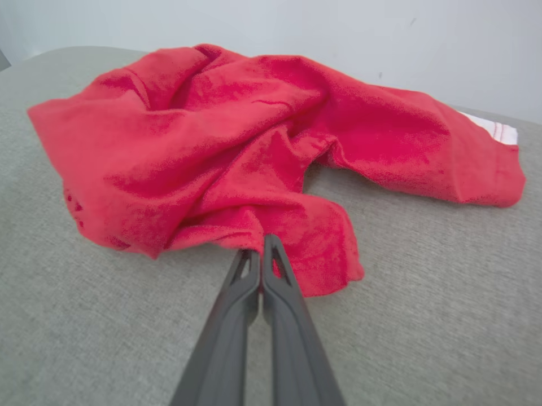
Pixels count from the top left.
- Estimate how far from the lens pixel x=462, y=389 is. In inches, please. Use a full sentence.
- Pixel x=462, y=389 appears at a camera distance of 4.4 inches.
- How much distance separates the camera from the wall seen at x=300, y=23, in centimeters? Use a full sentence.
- The depth of the wall seen at x=300, y=23 is 49.9 centimeters.
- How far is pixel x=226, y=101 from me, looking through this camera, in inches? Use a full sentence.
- The distance from the camera to pixel x=226, y=101 is 5.8 inches.
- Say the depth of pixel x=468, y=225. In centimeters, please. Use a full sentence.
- The camera is separated from pixel x=468, y=225 by 16.2 centimeters.
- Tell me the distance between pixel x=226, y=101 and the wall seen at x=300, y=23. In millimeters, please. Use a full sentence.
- Between pixel x=226, y=101 and the wall seen at x=300, y=23, the distance is 450 millimeters.
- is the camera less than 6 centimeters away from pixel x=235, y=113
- no
